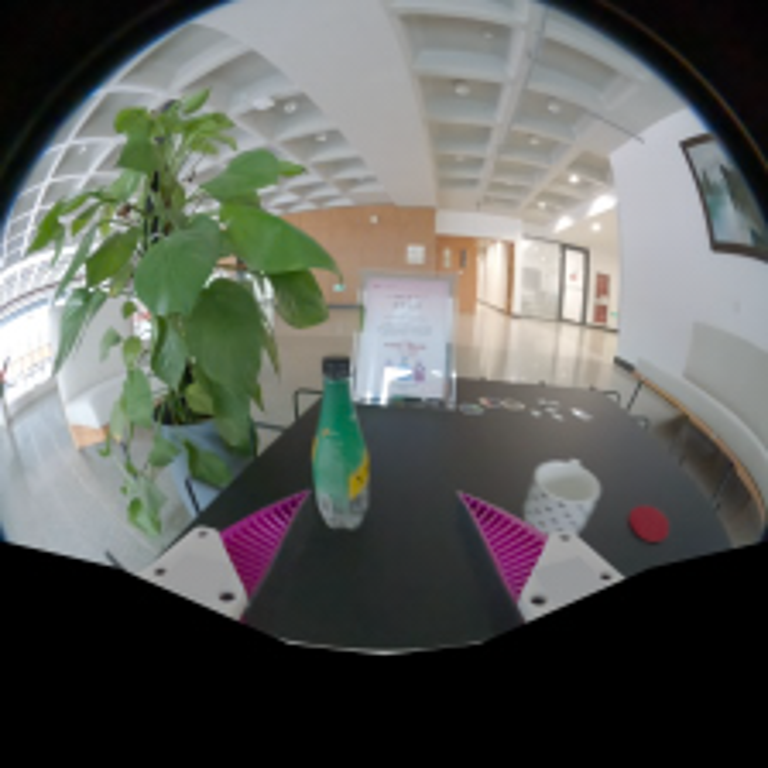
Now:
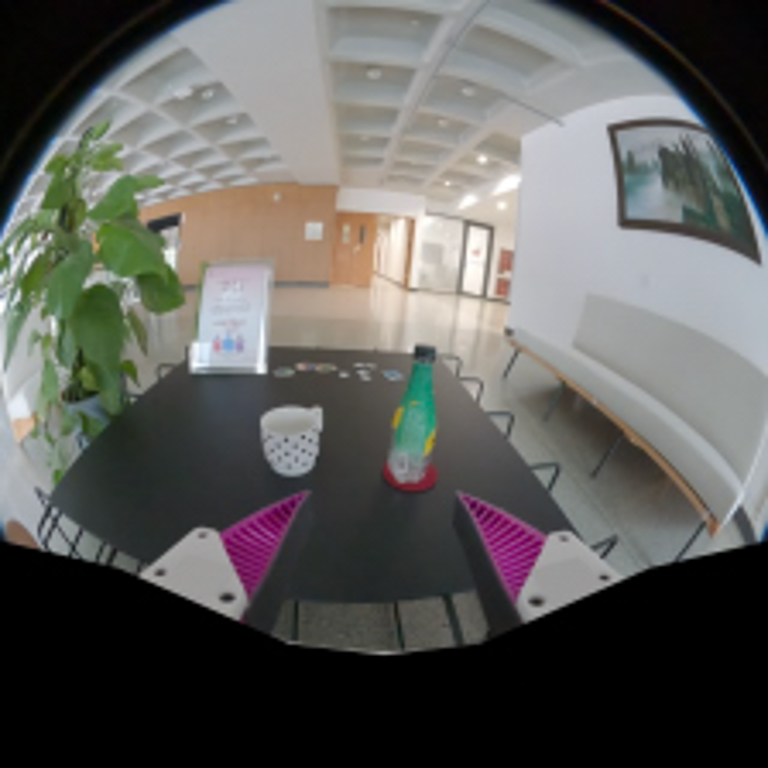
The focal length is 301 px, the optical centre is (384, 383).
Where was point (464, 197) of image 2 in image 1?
[559, 219]
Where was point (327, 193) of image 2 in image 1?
[425, 216]
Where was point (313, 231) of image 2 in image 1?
[414, 255]
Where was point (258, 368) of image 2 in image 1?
[444, 402]
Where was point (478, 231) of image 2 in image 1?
[573, 255]
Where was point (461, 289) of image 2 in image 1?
[561, 316]
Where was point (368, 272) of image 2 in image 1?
[472, 298]
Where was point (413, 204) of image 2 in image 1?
[510, 227]
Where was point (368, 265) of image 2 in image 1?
[471, 291]
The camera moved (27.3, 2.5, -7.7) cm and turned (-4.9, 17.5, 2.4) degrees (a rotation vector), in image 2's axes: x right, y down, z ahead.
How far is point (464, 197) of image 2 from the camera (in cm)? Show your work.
In image 1: (559, 219)
Lens distortion: too large to triangulate
Depth by eye ≈ 623.6 cm
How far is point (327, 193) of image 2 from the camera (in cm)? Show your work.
In image 1: (425, 216)
Lens distortion: too large to triangulate
Depth by eye ≈ 628.2 cm
